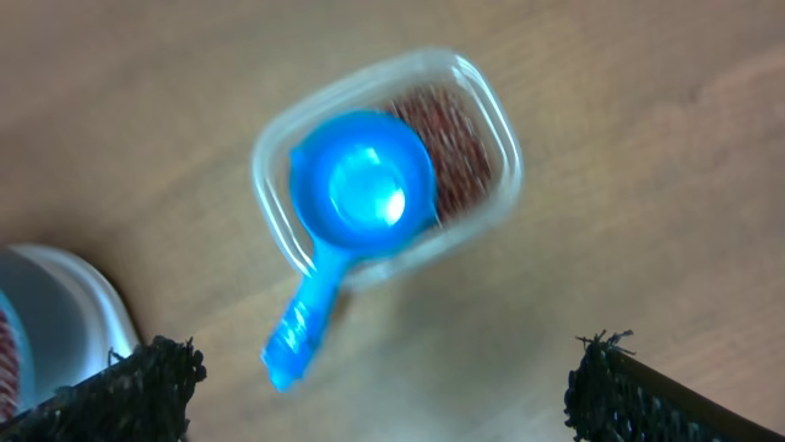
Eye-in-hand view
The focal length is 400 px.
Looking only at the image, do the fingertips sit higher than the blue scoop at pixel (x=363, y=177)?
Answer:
no
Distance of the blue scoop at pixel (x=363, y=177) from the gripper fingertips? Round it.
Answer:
around 8 inches
